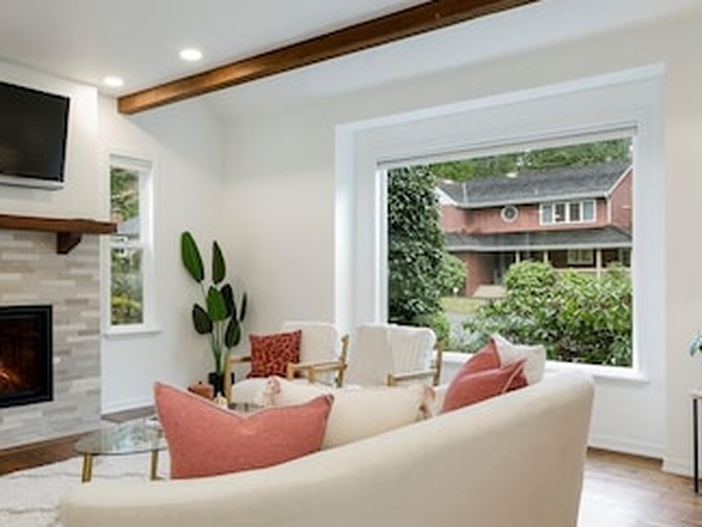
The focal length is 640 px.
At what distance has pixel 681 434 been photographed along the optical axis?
13.6 ft

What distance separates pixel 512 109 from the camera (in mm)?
5104

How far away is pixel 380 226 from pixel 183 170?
195cm

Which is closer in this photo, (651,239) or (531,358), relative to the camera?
(531,358)

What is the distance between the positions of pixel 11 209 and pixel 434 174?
344 centimetres

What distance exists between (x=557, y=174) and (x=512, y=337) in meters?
1.29

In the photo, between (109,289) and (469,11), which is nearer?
(469,11)

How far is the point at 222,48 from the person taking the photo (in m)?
4.41

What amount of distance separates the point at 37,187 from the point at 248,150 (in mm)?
2202

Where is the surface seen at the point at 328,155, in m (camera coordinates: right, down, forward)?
(-0.23, -0.96, 5.74)

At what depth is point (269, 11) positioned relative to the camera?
3.85 metres

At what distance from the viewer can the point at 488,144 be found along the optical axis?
522 centimetres

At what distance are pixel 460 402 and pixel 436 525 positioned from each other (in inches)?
28.3

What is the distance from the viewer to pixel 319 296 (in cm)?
574

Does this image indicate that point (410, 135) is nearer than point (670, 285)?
No

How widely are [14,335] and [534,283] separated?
13.0 ft

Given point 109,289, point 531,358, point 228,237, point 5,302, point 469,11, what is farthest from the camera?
point 228,237

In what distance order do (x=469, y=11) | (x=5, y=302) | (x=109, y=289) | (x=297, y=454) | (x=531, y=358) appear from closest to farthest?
(x=297, y=454), (x=531, y=358), (x=469, y=11), (x=5, y=302), (x=109, y=289)

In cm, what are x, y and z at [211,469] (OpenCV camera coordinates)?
(-37, 54, 161)

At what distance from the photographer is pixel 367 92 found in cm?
553

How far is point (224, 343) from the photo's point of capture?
613cm

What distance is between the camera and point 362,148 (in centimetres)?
588

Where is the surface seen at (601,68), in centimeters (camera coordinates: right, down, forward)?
(160, -126, 448)
